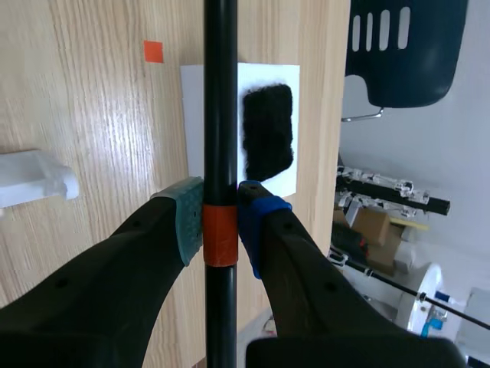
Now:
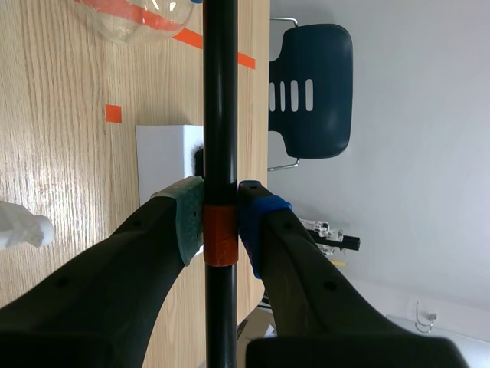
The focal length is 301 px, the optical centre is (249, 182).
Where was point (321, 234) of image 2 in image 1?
[402, 194]
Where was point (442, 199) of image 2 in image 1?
out of view
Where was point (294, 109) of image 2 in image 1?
[382, 47]
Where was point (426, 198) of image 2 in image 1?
out of view
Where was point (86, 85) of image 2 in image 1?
[120, 17]
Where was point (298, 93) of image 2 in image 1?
[389, 26]
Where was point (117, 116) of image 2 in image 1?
[158, 54]
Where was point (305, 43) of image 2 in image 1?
out of view
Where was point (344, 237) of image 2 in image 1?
[431, 199]
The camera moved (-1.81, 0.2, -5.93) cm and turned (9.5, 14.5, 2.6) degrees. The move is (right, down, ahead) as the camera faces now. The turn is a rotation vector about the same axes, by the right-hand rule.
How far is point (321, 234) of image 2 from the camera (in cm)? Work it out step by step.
Match in image 1: (402, 194)
Lens distortion: small
With the camera's turn undone = (402, 194) rotated by (-9.5, -14.5, -2.6) degrees = (319, 237)
Disparity in y = 237 - 234 = 3 px, too small to triangulate
Depth ≈ 185.0 cm
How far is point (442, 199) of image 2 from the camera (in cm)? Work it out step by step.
Match in image 1: out of view, so can't triangulate
Depth ≈ 167.2 cm
